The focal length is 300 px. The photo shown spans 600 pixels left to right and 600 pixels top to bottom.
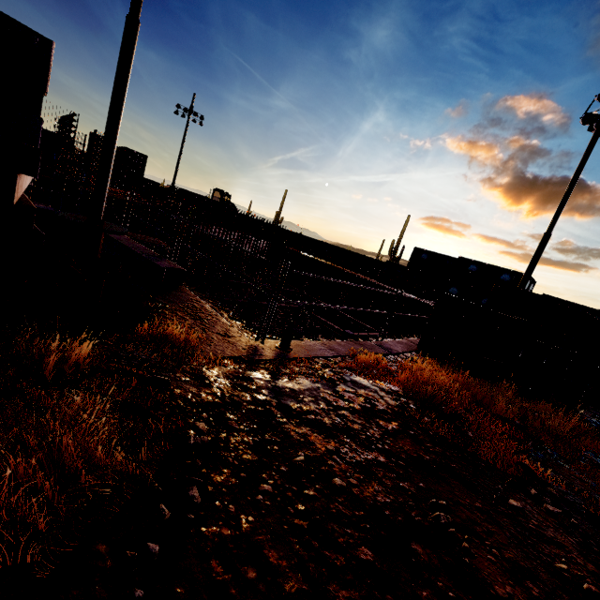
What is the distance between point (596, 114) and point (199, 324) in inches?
707

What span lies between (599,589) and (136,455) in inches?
148

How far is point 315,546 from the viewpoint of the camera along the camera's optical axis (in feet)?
6.36

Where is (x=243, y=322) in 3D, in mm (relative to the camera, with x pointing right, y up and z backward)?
(-1072, -417, -5672)

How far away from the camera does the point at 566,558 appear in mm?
2590

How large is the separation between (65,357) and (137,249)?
4.79 metres

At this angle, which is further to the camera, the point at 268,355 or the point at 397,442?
the point at 268,355

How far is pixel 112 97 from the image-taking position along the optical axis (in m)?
8.16

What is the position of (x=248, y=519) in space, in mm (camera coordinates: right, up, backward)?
(-334, -1436, -1960)

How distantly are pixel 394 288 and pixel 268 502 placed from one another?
31353 millimetres

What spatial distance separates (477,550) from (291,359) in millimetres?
3014

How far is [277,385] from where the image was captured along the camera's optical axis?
3.70 m

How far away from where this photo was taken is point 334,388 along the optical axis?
422cm

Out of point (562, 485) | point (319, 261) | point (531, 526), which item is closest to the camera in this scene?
point (531, 526)

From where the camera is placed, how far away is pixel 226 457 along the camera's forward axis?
239 cm

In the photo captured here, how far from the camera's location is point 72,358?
2631 millimetres

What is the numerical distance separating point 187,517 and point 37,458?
0.96 metres

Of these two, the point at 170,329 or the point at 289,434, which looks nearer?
the point at 289,434

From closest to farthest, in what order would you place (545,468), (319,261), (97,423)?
1. (97,423)
2. (545,468)
3. (319,261)

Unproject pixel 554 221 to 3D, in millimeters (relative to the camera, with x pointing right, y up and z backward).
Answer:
(11991, 3688, -14133)

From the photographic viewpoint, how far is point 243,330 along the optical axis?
5312 millimetres

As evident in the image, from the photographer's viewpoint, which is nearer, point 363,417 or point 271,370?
point 363,417

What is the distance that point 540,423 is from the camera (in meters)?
5.38
